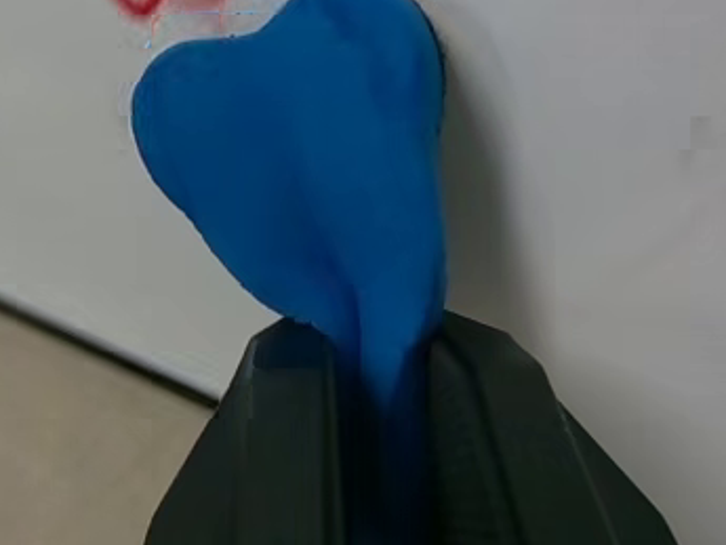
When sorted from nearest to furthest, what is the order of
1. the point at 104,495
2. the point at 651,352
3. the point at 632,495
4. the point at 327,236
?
1. the point at 632,495
2. the point at 327,236
3. the point at 651,352
4. the point at 104,495

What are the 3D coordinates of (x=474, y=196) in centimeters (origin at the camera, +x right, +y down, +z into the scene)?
(1.4, -1.0, 10.7)

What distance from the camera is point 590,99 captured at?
9.6 cm

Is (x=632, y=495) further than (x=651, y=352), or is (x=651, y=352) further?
(x=651, y=352)

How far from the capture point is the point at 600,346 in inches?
4.54

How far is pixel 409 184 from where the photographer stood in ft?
0.28

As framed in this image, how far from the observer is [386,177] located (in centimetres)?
8.7

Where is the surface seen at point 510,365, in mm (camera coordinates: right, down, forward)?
(14, 9, 82)

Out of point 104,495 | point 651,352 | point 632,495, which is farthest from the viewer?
point 104,495

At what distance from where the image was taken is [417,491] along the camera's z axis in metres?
0.09

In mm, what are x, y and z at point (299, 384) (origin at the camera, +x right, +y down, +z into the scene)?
(-6, 11, 79)

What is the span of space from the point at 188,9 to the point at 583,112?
2.00 inches

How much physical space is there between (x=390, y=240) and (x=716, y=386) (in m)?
0.05

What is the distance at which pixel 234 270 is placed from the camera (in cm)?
9.3

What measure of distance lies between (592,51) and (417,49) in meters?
0.02

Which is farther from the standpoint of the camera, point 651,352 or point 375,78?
point 651,352

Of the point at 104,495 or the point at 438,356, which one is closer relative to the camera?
the point at 438,356

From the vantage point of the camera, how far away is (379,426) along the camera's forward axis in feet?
0.29

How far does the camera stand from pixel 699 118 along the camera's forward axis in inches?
3.71

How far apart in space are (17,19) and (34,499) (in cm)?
8.3

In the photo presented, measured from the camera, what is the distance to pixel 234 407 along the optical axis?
0.08 m

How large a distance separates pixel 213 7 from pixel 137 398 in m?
0.08

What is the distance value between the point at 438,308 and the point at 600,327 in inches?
1.35
